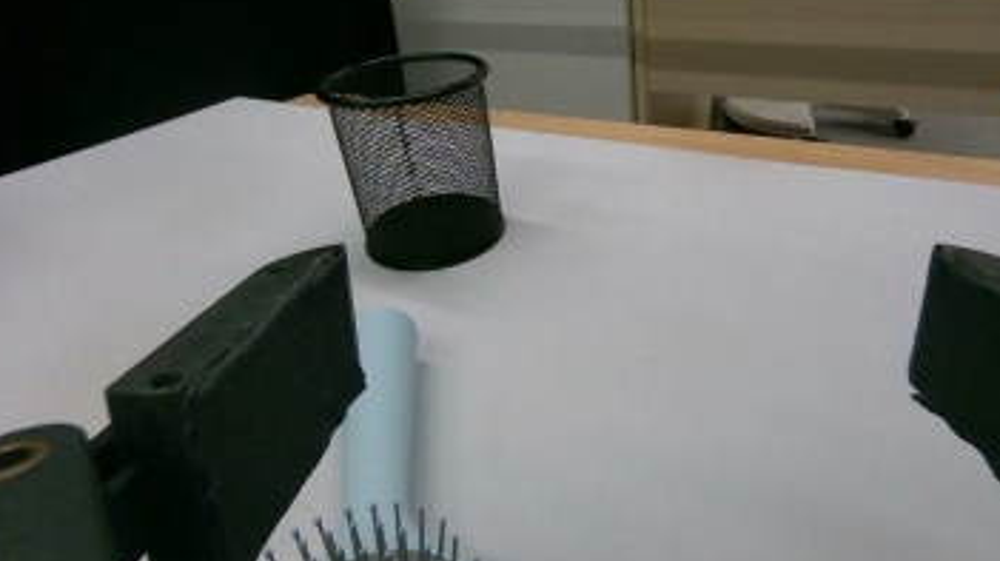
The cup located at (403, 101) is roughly 2.9 in across.
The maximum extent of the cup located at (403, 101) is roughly 4.9 in.
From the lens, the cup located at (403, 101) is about 11.3 in away.
